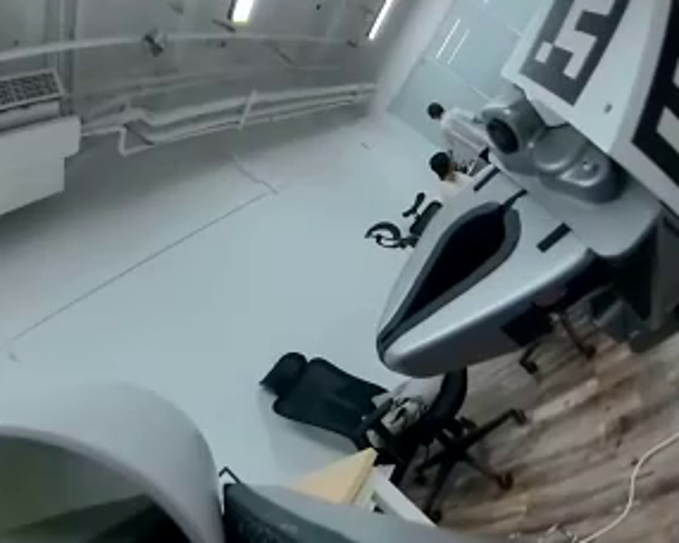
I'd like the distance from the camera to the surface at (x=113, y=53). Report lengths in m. 2.200 metres.
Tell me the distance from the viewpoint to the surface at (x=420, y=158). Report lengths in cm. 606.4 centimetres.
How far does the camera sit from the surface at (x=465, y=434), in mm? 1736 millimetres.
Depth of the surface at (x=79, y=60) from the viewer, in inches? 75.9 inches.
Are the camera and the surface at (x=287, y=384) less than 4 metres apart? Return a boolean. True
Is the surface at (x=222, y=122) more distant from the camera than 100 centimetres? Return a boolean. True
